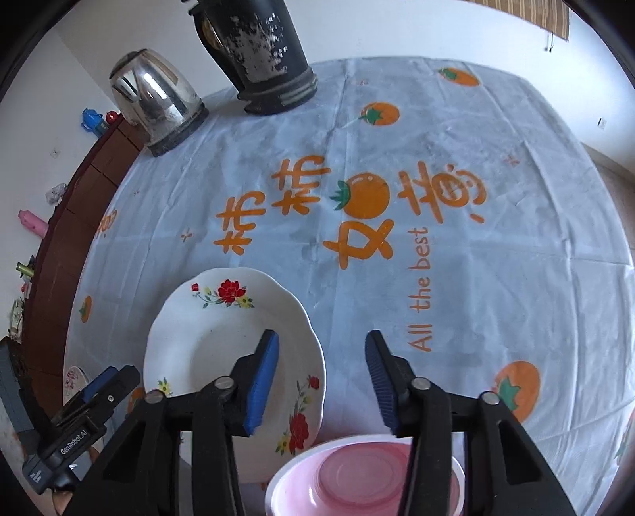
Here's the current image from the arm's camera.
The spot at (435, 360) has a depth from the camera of 15.6 centimeters.
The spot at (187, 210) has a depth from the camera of 28.2 centimeters.
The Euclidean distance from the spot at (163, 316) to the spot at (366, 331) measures 18.2 centimeters.
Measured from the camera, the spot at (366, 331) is 17.7 centimeters away.
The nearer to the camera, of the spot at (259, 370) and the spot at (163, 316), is the spot at (259, 370).
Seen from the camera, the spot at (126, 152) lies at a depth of 139.5 centimeters.
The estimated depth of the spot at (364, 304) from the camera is 18.5 centimeters.
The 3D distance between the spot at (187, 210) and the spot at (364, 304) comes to 25.5 centimeters.
